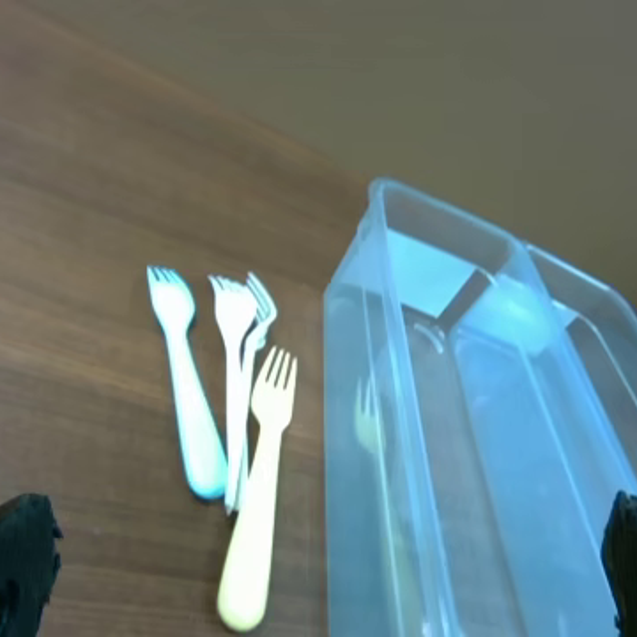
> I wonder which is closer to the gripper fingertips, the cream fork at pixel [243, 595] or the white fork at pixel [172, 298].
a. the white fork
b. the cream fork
b
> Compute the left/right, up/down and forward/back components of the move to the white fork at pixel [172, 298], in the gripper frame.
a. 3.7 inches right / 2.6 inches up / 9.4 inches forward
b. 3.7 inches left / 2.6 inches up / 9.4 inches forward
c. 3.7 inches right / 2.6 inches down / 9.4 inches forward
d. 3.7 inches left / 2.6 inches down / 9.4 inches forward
d
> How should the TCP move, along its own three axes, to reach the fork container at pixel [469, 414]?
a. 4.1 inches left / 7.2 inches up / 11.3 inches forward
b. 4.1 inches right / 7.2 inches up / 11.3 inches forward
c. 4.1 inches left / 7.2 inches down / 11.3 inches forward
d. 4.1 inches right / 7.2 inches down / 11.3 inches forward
d
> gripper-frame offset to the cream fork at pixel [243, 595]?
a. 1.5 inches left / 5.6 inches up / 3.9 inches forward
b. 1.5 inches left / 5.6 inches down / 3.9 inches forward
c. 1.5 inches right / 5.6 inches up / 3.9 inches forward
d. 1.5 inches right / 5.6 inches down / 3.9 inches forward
b
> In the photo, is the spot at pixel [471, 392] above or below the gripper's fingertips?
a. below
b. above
b
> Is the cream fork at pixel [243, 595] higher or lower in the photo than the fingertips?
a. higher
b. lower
b
